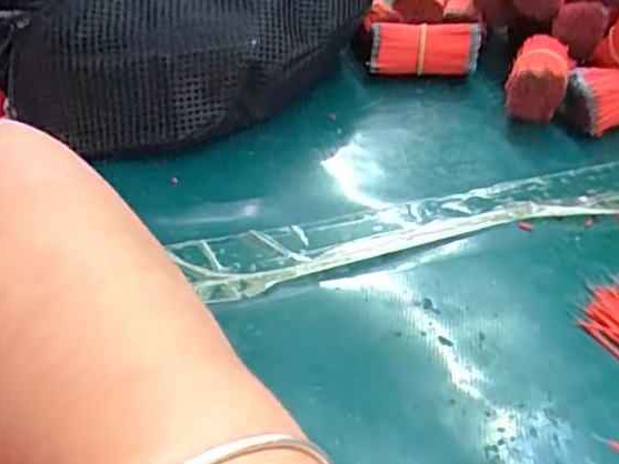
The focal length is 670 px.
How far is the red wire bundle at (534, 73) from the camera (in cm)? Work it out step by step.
Edge pixels: (552, 37), (522, 120)
Physical size ≈ 5.6 cm
Size in the image = sqrt((552 - 522)^2 + (120 - 37)^2) = 88 px
Distance from the camera = focal length * physical size / size in the image = 670 * 5.6 / 88 = 42.6 cm
